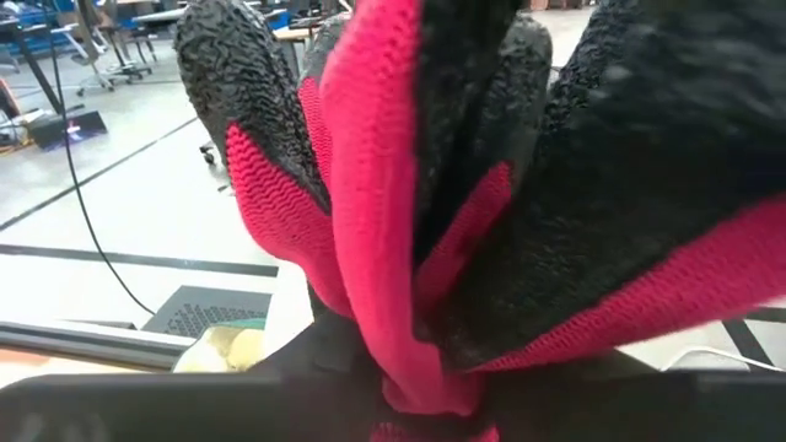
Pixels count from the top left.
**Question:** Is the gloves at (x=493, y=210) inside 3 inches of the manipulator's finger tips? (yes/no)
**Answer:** Yes

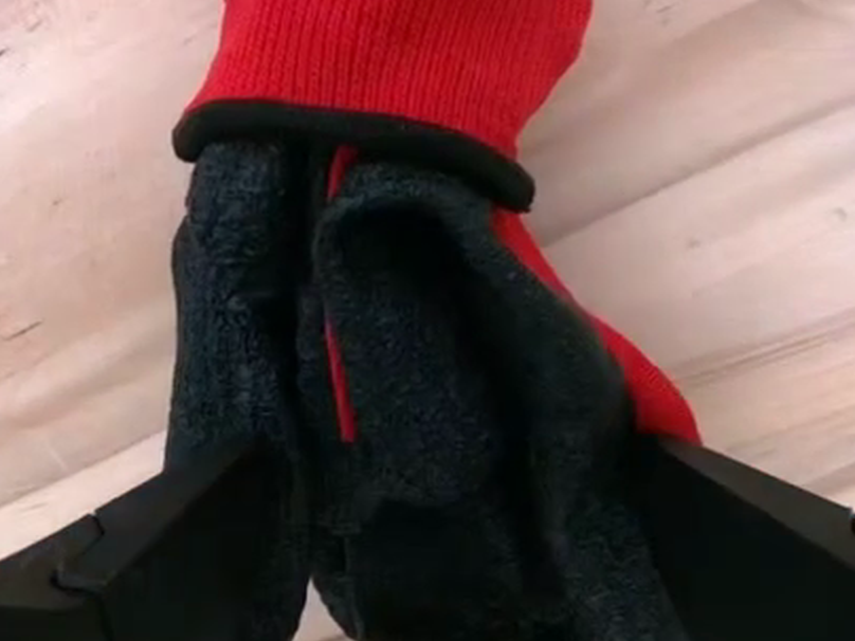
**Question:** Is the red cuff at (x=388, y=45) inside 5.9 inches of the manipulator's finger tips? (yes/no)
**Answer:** Yes

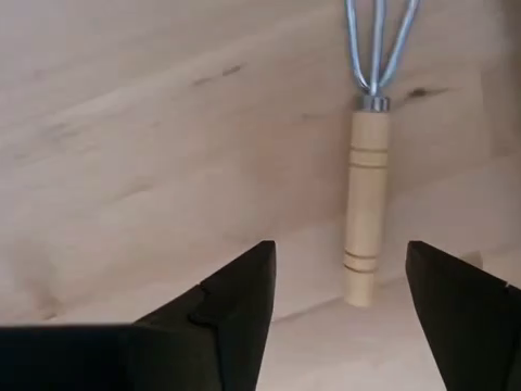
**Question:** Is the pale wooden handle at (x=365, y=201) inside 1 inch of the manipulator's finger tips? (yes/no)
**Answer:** No

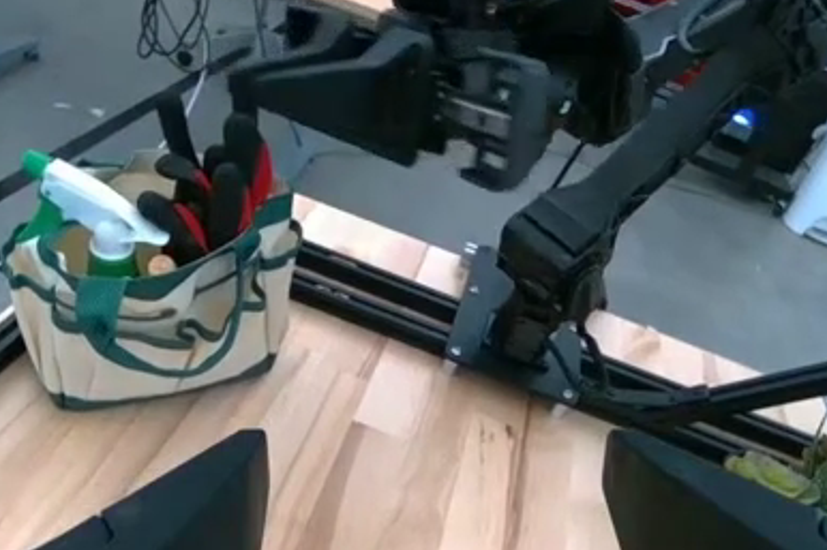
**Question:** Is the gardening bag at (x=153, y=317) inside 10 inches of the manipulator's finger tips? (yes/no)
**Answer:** No

